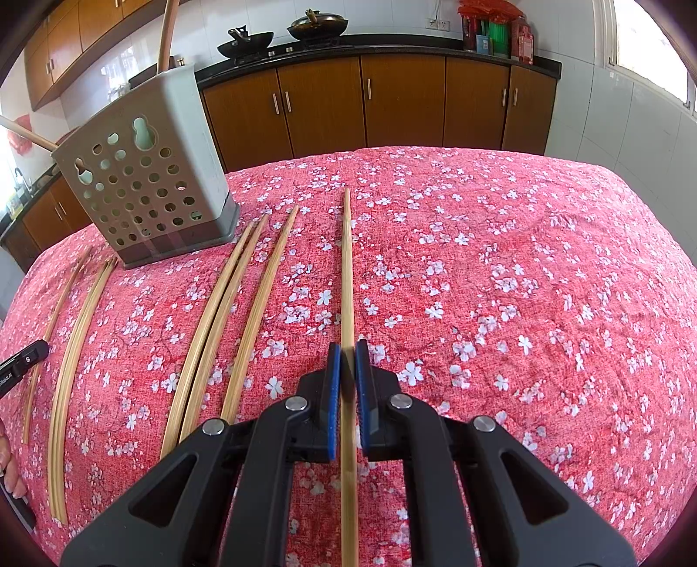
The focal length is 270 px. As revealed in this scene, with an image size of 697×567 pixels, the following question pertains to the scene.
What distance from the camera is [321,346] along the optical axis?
0.447 ft

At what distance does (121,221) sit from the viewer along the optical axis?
0.536ft

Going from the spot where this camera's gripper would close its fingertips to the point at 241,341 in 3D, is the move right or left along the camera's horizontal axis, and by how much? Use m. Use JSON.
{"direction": "left", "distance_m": 0.059}

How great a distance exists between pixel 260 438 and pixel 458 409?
8.8 cm

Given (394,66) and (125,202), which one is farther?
(394,66)

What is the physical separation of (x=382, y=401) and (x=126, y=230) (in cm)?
23.7

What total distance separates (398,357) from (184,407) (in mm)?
118

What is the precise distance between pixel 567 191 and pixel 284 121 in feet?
4.146

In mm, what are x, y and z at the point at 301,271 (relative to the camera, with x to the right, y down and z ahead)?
(-30, -8, 172)

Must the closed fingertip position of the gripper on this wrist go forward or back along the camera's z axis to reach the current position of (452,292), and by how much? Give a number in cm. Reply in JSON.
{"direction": "forward", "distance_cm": 2.1}

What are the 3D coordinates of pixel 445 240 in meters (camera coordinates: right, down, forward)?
(0.069, -0.031, 0.181)

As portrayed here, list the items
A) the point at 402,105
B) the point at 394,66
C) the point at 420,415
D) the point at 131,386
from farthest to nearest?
the point at 402,105
the point at 394,66
the point at 131,386
the point at 420,415

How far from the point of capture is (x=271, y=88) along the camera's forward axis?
38.53 inches

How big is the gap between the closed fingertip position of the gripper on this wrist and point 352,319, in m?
0.021

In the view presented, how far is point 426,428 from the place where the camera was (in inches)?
2.56

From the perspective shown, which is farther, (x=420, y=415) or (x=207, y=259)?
(x=207, y=259)

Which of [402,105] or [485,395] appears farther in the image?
[402,105]

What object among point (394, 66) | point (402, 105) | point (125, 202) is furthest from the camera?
point (402, 105)

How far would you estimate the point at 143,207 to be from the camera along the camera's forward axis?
161 mm

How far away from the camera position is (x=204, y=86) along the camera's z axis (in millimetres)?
894

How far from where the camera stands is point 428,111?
44.23 inches

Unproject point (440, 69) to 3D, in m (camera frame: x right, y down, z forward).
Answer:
(0.448, -1.033, 0.933)

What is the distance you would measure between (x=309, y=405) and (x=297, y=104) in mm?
1349

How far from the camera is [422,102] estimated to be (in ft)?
3.564

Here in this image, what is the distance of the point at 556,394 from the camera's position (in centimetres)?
9.8

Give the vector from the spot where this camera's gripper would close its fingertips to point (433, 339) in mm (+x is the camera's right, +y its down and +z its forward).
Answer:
(43, -8, 2)
